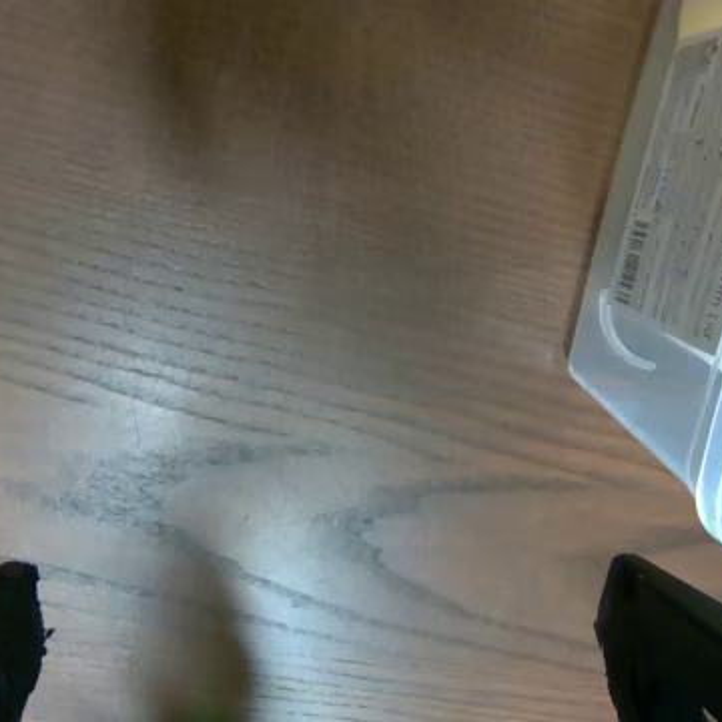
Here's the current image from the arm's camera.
the container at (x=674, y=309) axial distance ahead of gripper	9.3 cm
up/down move to align with the container (tool frame)	Up: 0.8 cm
hand lateral shift for the container	Right: 10.0 cm
